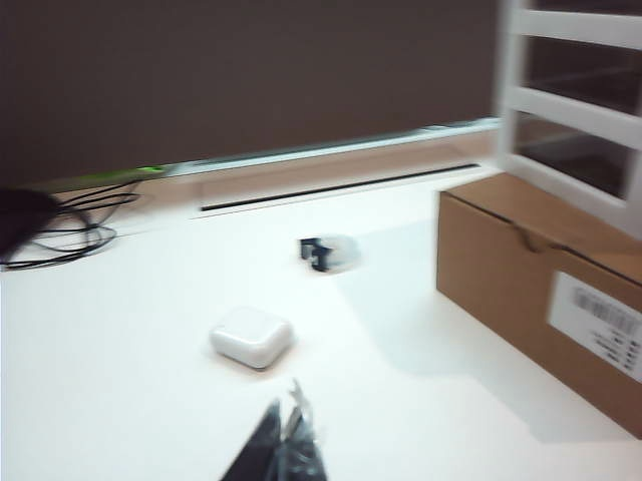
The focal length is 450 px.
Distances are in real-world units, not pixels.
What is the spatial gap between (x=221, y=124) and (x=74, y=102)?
0.181m

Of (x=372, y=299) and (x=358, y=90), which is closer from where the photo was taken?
(x=372, y=299)

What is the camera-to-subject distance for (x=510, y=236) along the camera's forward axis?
29.0 centimetres

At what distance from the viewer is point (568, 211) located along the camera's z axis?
0.958 ft

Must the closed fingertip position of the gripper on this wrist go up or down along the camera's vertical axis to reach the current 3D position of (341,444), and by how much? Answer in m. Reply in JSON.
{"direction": "down", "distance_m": 0.079}

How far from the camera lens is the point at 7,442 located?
0.908 ft

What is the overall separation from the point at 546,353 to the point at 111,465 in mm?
272

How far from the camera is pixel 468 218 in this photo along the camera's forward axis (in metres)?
0.316

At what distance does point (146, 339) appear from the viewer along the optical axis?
1.159ft

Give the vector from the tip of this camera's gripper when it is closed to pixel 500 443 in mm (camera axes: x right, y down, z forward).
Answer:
(105, 76, 162)

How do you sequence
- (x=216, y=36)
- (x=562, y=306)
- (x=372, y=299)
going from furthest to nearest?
1. (x=216, y=36)
2. (x=372, y=299)
3. (x=562, y=306)

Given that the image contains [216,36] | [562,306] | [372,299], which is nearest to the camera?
[562,306]

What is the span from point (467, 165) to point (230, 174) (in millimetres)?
332

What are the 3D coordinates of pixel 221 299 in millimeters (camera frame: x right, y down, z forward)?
(-93, 49, 391)

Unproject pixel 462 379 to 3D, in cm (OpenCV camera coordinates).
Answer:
(8.7, 9.0, 29.8)

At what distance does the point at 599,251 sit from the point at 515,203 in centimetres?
6.5

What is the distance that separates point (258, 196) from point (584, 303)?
0.406 meters

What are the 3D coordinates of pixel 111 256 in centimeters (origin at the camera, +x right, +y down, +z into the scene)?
(-22.3, 1.5, 46.8)

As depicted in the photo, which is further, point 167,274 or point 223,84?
point 223,84

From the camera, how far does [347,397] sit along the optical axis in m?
0.292

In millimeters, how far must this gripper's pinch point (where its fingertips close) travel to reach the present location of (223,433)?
202

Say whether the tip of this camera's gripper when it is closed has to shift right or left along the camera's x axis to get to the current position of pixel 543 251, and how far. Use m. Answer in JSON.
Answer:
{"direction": "right", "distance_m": 0.136}

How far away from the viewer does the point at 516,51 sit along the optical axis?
0.309m

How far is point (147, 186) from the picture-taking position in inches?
24.73

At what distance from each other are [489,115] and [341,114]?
0.249 m

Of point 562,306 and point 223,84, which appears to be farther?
point 223,84

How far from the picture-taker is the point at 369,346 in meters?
0.330
